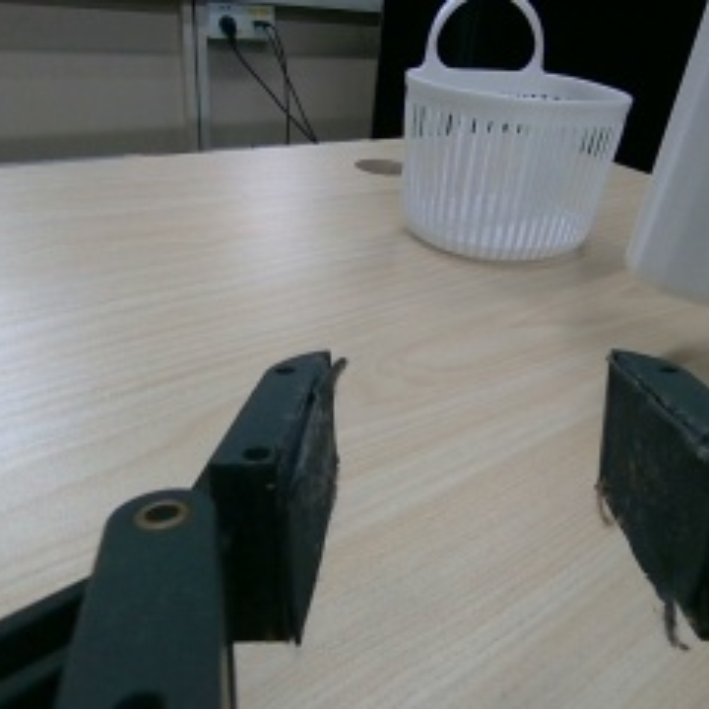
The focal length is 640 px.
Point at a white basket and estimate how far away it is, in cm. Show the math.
Pixel: (512, 131)
Edges: (405, 99), (607, 165)
Apparent size = √((607 - 405)² + (165 - 99)²) = 213 px
Real size ≈ 12.4 cm
Depth = focal length · real size / apparent size = 640 · 12.4 / 213 = 37.3 cm
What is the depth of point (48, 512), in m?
0.187
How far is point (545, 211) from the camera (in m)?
0.373
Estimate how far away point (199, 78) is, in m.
1.543
